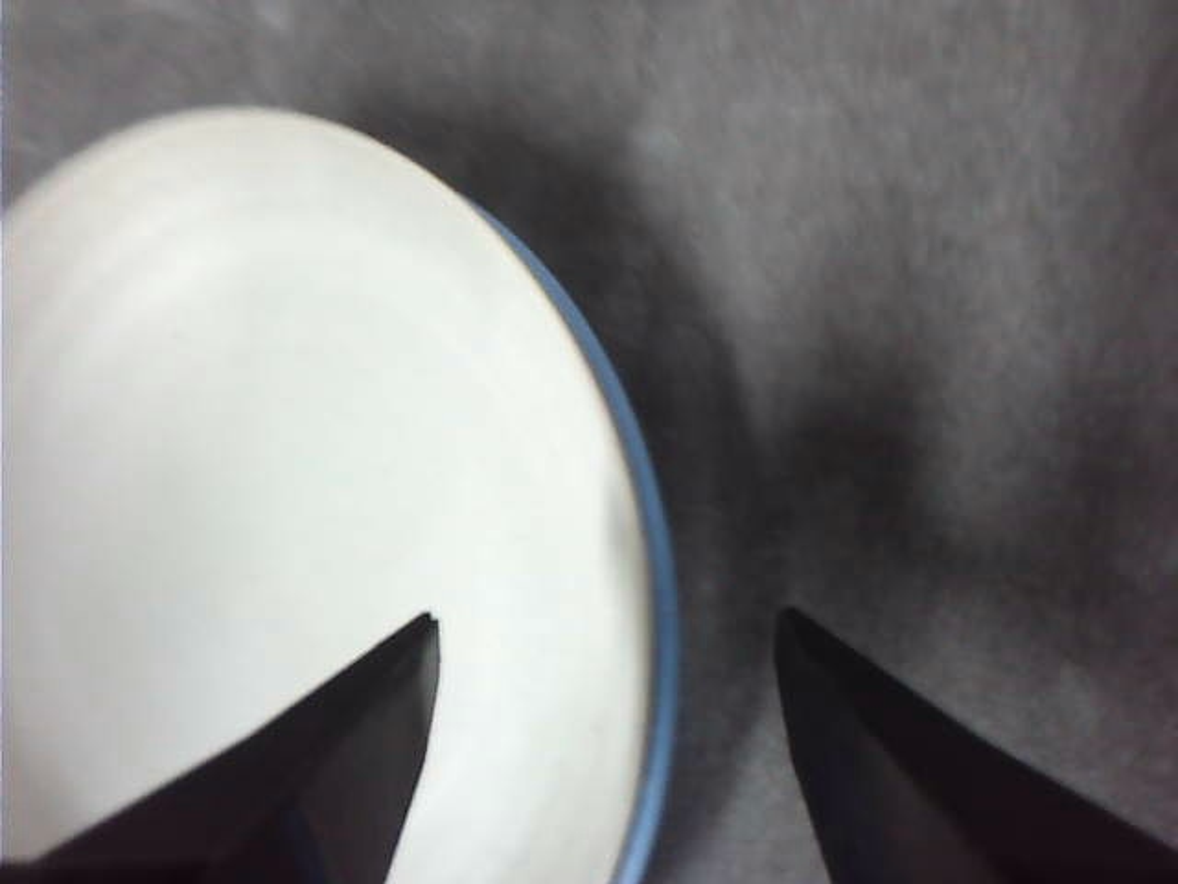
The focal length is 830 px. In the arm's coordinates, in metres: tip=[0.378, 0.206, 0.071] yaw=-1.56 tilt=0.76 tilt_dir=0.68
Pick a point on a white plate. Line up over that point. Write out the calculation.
White plate: pixel (277, 479)
Where the gripper would land: (649, 637)
Error right in the image ≈ -0.104 m
Error up in the image ≈ 0.034 m
Image right, in the arm's axes = (cos(yaw), sin(yaw)) = (cos(-1.56), sin(-1.56)) = (0.011, -1.000)
Image up, in the arm's axes = (-sin(yaw), cos(yaw)) = (1.000, 0.011)
Move = error right × image right + error up × image up = -0.104 × (0.011, -1.000) + 0.034 × (1.000, 0.011) = (0.033, 0.104) m
Target = tip + move = (0.378, 0.206) + (0.033, 0.104) = (0.411, 0.310) m
Distance to move = √(0.033² + 0.104²) = 0.109 m
Lined up already (within 0.02 m)? 0.109 ≥ 0.02, so no
